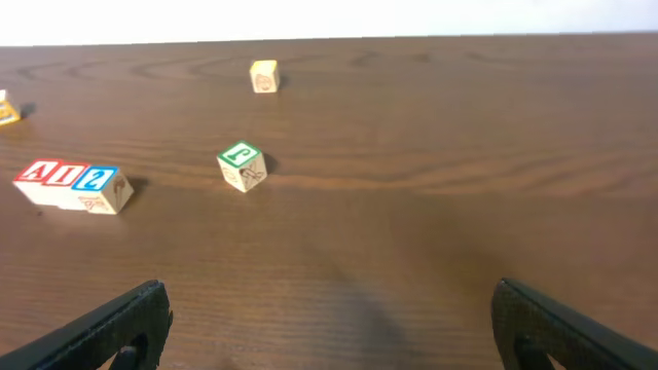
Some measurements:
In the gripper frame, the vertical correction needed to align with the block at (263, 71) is 3 cm up.
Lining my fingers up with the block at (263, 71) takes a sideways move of 8 cm left.
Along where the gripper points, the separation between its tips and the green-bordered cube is 20 cm.
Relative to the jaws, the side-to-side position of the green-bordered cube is 8 cm left.
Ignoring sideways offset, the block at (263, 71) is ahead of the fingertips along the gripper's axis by 36 cm.
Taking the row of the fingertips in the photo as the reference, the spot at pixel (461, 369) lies below it.
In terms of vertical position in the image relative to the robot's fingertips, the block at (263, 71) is further up.
